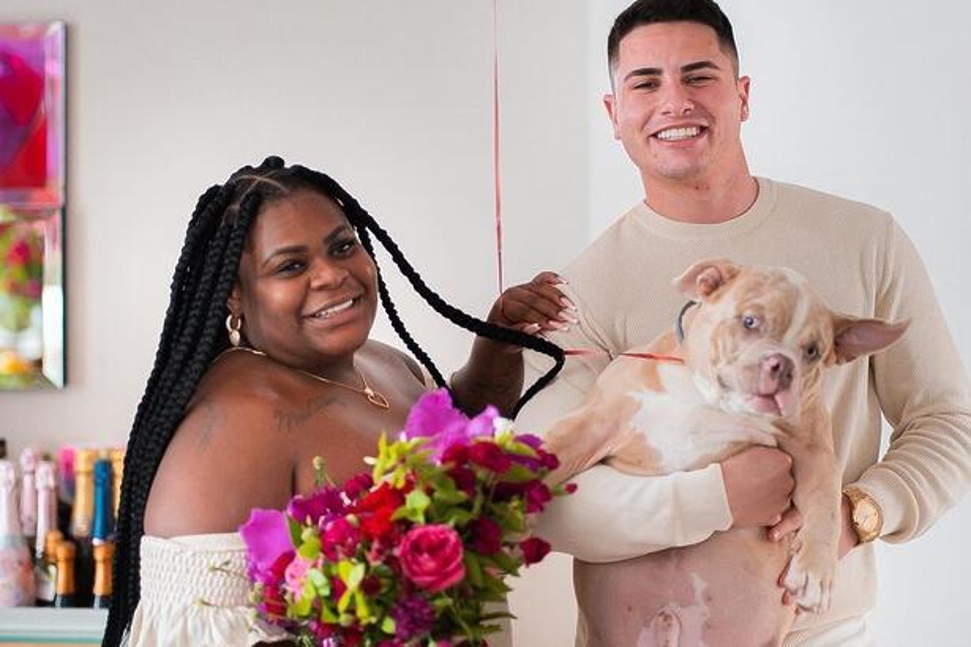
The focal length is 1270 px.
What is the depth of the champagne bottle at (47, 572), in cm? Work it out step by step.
Endpoints: (51, 530), (41, 604)
Real size ≈ 18.3 cm
Size in the image = √((51 − 41)² + (604 − 530)²) = 75 px
Distance from the camera = focal length × real size ÷ size in the image = 1270 × 18.3 ÷ 75 = 309.9 cm
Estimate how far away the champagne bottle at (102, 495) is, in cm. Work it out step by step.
Endpoints: (102, 458), (102, 541)
Real size ≈ 20.1 cm
Size in the image = 541 − 458 = 83 px
Distance from the camera = focal length × real size ÷ size in the image = 1270 × 20.1 ÷ 83 = 307.6 cm
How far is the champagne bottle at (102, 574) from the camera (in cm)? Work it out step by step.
Endpoints: (102, 541), (102, 608)
Real size ≈ 15.9 cm
Size in the image = 608 − 541 = 67 px
Distance from the camera = focal length × real size ÷ size in the image = 1270 × 15.9 ÷ 67 = 301.4 cm
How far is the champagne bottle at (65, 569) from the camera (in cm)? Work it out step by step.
Endpoints: (66, 540), (65, 607)
Real size ≈ 16.1 cm
Size in the image = √((66 − 65)² + (607 − 540)²) = 67 px
Distance from the camera = focal length × real size ÷ size in the image = 1270 × 16.1 ÷ 67 = 305.2 cm
